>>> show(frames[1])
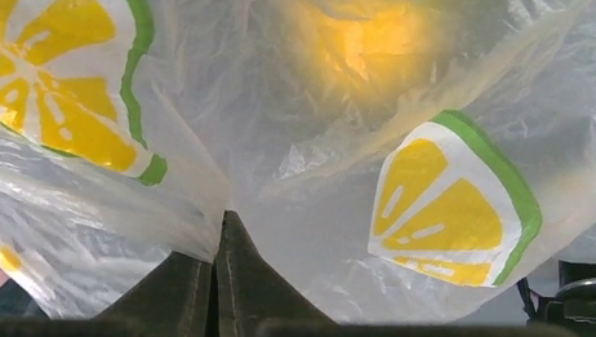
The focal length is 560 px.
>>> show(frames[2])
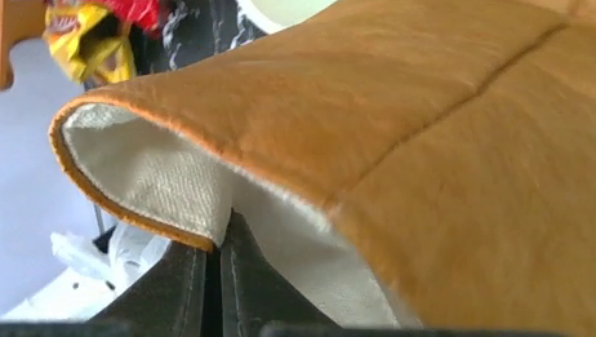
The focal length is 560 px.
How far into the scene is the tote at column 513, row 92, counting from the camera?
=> roughly 14.5 centimeters
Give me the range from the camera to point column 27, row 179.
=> roughly 84.6 centimeters
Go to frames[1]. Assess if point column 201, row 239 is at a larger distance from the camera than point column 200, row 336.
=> yes
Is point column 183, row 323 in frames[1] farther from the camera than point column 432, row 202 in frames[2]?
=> no
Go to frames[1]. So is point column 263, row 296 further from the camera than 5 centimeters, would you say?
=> yes
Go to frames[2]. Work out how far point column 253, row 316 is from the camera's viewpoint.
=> roughly 8.0 centimeters
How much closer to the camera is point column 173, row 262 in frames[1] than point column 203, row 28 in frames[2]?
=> 48.3 centimeters
